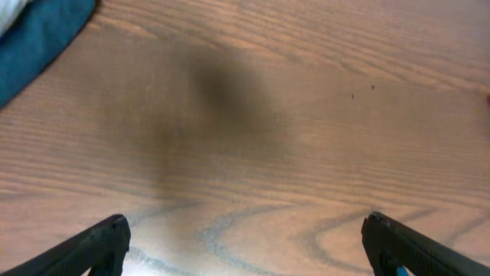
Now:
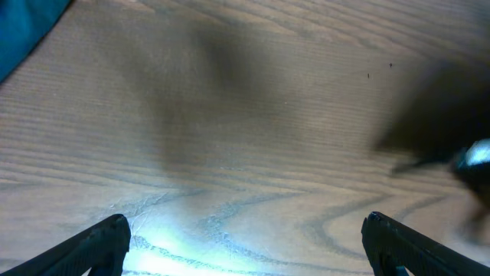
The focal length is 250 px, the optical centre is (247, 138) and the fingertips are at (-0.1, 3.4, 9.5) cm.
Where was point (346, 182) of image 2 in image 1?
[336, 194]
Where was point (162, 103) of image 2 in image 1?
[161, 119]
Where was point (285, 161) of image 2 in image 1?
[277, 174]
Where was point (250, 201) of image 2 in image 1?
[244, 213]
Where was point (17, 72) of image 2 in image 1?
[28, 88]
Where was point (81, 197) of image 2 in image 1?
[79, 207]
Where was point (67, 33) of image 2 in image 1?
[77, 54]
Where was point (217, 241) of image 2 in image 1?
[212, 252]
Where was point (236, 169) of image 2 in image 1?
[231, 181]
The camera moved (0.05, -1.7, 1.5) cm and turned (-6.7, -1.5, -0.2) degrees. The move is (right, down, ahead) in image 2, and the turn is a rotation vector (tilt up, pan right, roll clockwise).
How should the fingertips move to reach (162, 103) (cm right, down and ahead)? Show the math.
Match in image 1: (161, 119)
Lens distortion: small
With the camera's turn undone = (161, 119) rotated by (6.7, 1.5, 0.2) degrees = (167, 89)
Parallax in y = 89 − 103 = -14 px
Pixels from centre = 89 − 138 = -49 px
Depth = (focal length × move down − pixels from centre × move ahead) / parallax = (250 × (-1.7) − (-49) × 1.5) / (-14) = (-425 − (-73.5)) / (-14) = -351.5 / (-14) = 25.1 cm
Right of the camera = (x − centre x) × depth / focal length = (162 − 247) × 25.1 / 250 = -8.5 cm
Down from the camera = (y − centre y) × depth / focal length = (103 − 138) × 25.1 / 250 = -3.5 cm
From the fingertips = (right, down, depth) − fingertips = (-8.5, -3.5, 25.1) − (-0.1, 3.4, 9.5) = (-8.4, -6.9, 15.6) cm
Would closing now pinch that exact spot? no
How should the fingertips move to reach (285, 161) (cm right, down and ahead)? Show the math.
Match in image 1: (277, 174)
Lens distortion: small
With the camera's turn undone = (277, 174) rotated by (6.7, 1.5, 0.2) degrees = (283, 145)
Parallax in y = 145 − 161 = -16 px
Pixels from centre = 145 − 138 = 7 px
Depth = (focal length × move down − pixels from centre × move ahead) / parallax = (250 × (-1.7) − 7 × 1.5) / (-16) = (-425 − 10.5) / (-16) = -435.5 / (-16) = 27.2 cm
Right of the camera = (x − centre x) × depth / focal length = (285 − 247) × 27.2 / 250 = 4.1 cm
Down from the camera = (y − centre y) × depth / focal length = (161 − 138) × 27.2 / 250 = 2.5 cm
From the fingertips = (right, down, depth) − fingertips = (4.1, 2.5, 27.2) − (-0.1, 3.4, 9.5) = (4.2, -0.9, 17.7) cm
Would closing now pinch that exact spot? no
